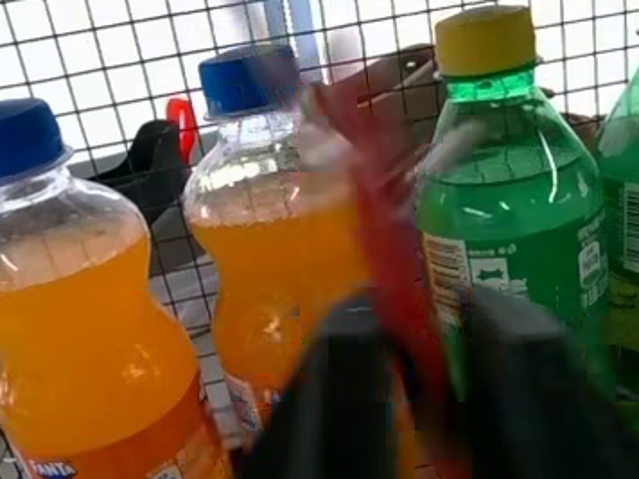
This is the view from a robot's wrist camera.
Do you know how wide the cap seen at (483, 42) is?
0.8 inches
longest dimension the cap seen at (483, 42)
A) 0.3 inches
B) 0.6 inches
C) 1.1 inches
C
